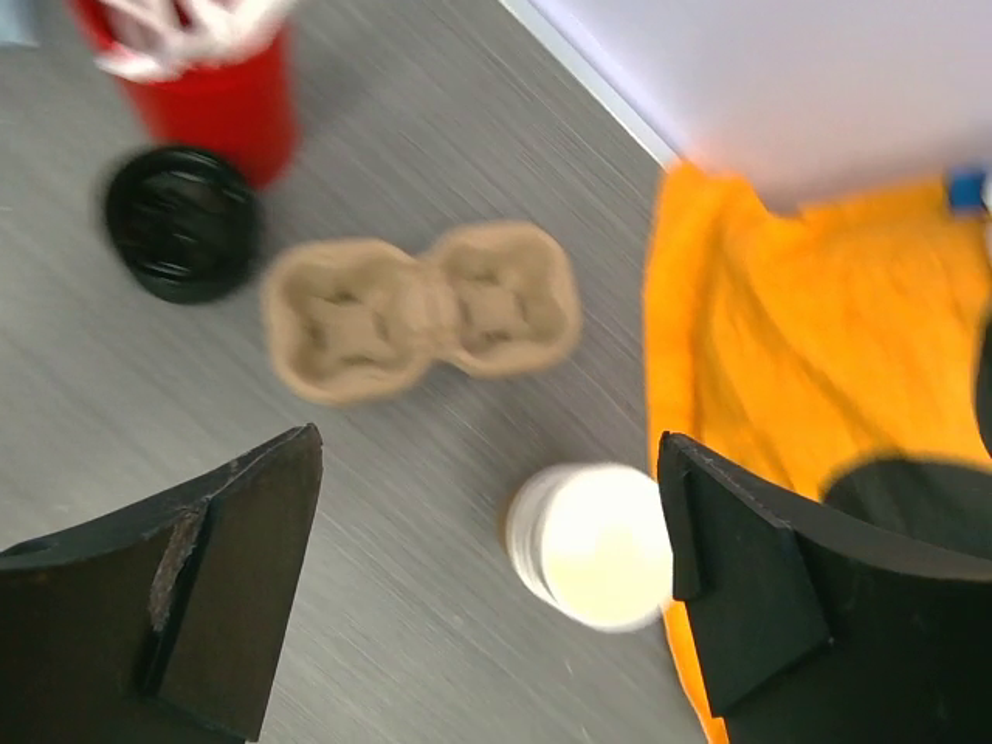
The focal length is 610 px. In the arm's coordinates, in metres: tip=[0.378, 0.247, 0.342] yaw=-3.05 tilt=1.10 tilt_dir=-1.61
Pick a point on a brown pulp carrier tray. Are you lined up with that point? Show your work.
Brown pulp carrier tray: at (363, 313)
Going straight down, the gripper lands at: (383, 482)
Error right in the picture ≈ -0.022 m
Error up in the picture ≈ 0.121 m
Picture right, in the arm's axes = (cos(yaw), sin(yaw)) = (cos(-3.05), sin(-3.05)) = (-0.996, -0.091)
Picture up, in the arm's axes = (-sin(yaw), cos(yaw)) = (0.091, -0.996)
Move = error right · picture right + error up · picture up = -0.022 · (-0.996, -0.091) + 0.121 · (0.091, -0.996) = (0.033, -0.119) m
Goal = tip + move = (0.378, 0.247) + (0.033, -0.119) = (0.411, 0.128) m
Length of the move = √(0.033² + (-0.119)²) = 0.123 m
Lined up (within 0.02 m)? 0.123 ≥ 0.02, so no
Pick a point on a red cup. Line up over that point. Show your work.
Red cup: at (228, 109)
Going straight down, the gripper lands at: (383, 482)
Error right in the picture ≈ -0.109 m
Error up in the picture ≈ 0.209 m
Picture right, in the arm's axes = (cos(yaw), sin(yaw)) = (cos(-3.05), sin(-3.05)) = (-0.996, -0.091)
Picture up, in the arm's axes = (-sin(yaw), cos(yaw)) = (0.091, -0.996)
Move = error right · picture right + error up · picture up = -0.109 · (-0.996, -0.091) + 0.209 · (0.091, -0.996) = (0.128, -0.198) m
Goal = tip + move = (0.378, 0.247) + (0.128, -0.198) = (0.506, 0.049) m
Length of the move = √(0.128² + (-0.198)²) = 0.236 m
Already lined up (within 0.02 m)? 0.236 ≥ 0.02, so no
